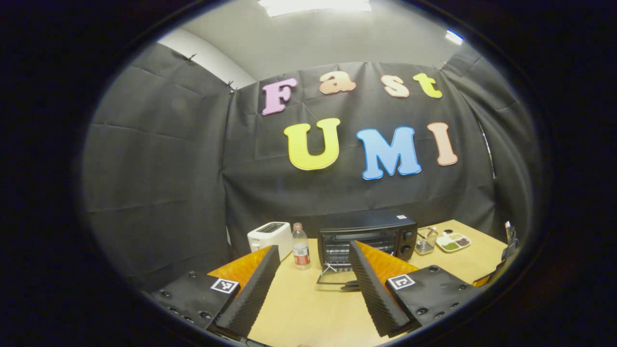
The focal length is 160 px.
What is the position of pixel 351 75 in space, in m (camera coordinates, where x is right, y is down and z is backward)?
(0.343, -0.922, -0.953)

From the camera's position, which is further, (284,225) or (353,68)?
(353,68)

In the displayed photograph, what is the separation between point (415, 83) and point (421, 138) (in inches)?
23.01

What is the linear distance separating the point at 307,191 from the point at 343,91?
0.836 metres

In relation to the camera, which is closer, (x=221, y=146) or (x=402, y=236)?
(x=402, y=236)

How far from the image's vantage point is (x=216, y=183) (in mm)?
931

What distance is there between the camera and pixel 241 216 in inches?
38.88

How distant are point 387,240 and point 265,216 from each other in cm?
74.2

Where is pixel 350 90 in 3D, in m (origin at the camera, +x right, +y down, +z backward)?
(0.305, -0.705, -0.927)

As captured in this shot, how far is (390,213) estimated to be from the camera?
0.581m

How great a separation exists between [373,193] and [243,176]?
834mm

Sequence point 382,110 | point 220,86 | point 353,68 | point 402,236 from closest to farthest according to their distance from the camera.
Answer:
point 402,236, point 382,110, point 353,68, point 220,86

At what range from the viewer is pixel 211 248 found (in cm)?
73.1

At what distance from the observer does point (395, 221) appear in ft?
1.546

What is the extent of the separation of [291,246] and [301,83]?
135.5 centimetres

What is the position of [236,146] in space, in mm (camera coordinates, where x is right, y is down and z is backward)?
(-529, -251, -1038)

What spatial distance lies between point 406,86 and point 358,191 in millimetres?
1000

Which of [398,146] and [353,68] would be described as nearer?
[398,146]

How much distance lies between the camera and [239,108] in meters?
1.165

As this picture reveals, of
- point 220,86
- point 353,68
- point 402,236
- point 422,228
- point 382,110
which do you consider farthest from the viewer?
point 220,86

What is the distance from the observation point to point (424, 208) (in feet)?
2.350

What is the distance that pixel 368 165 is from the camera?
0.830 meters

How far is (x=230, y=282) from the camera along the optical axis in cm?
6.3
